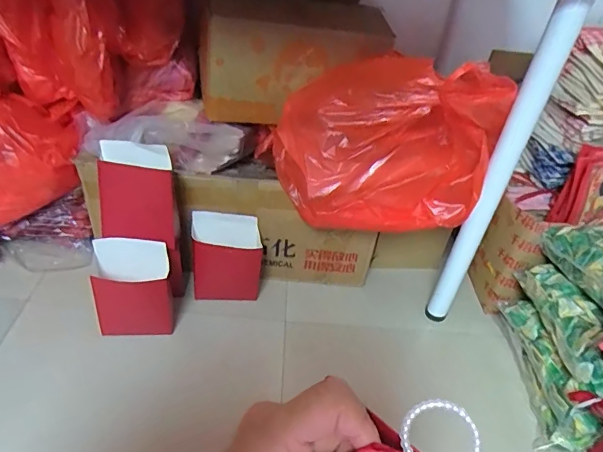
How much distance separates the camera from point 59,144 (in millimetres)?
1001

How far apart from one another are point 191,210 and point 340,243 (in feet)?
1.158

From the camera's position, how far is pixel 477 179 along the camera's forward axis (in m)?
0.875

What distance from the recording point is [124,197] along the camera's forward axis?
3.103ft

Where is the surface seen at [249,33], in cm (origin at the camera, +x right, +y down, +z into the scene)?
(-10.8, -38.8, 95.7)

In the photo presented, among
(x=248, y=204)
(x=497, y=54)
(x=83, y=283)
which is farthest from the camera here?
(x=497, y=54)

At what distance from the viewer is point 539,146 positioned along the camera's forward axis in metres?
1.099

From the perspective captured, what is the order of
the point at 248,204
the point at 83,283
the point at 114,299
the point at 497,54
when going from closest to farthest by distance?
the point at 114,299
the point at 248,204
the point at 83,283
the point at 497,54

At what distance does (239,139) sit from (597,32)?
0.861 meters

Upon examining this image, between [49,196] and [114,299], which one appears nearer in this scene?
[114,299]

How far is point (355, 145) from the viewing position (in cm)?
87.1

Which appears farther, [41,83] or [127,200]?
[41,83]

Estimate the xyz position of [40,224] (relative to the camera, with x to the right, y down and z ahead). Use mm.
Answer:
(-660, -1, 1124)

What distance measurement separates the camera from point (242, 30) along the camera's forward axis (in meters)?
0.953

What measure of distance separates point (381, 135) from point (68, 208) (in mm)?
773

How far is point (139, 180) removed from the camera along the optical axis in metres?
0.906

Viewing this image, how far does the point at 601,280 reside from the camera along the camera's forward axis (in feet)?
2.607

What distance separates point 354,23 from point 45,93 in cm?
72.4

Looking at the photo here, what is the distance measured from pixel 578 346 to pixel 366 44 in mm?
720

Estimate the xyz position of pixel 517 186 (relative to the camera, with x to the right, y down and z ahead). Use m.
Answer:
(0.542, -0.095, 1.149)

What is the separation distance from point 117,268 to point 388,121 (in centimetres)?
61.2

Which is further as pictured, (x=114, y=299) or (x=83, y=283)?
(x=83, y=283)

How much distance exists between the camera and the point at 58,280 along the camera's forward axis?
111.4cm
